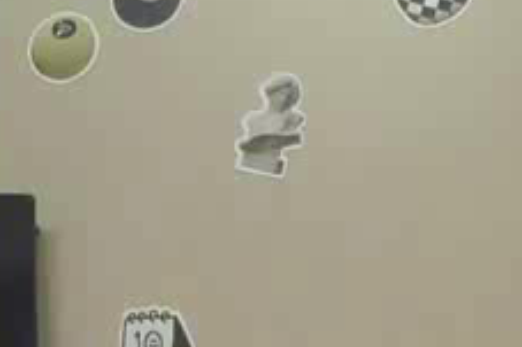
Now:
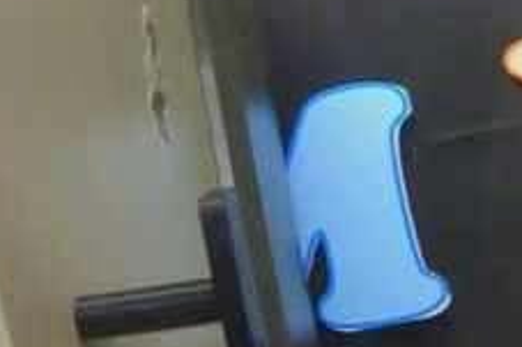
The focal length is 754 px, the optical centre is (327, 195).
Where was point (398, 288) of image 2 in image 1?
out of view
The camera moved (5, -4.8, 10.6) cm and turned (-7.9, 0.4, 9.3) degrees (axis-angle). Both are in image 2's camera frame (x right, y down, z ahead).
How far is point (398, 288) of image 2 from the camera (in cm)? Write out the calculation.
In image 1: out of view, so can't triangulate
Depth by eye ≈ 80.7 cm
